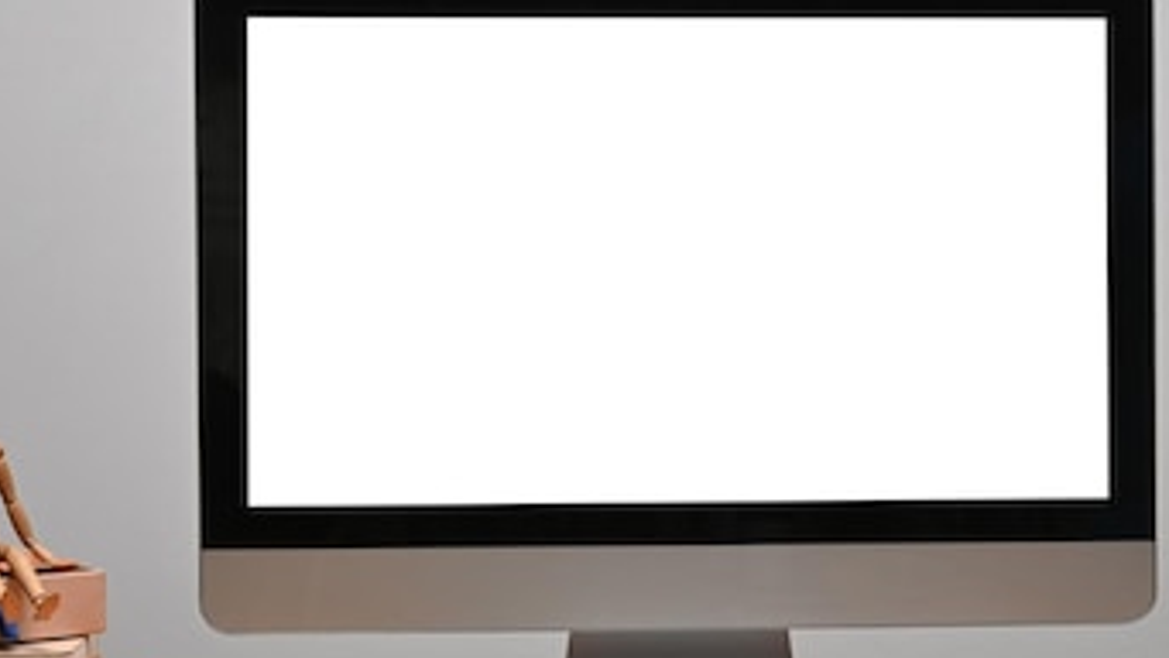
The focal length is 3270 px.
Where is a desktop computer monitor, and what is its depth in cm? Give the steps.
Position in the image: (677, 313)
Edges: (203, 313), (1150, 313)
Size in pixels = 1150 - 203 = 947 px
True size ~ 52.9 cm
Depth = focal length * true size / size in pixels = 3270 * 52.9 / 947 = 182.7 cm
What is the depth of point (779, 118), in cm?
183.0
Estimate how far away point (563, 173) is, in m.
1.824
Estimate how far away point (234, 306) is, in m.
1.812
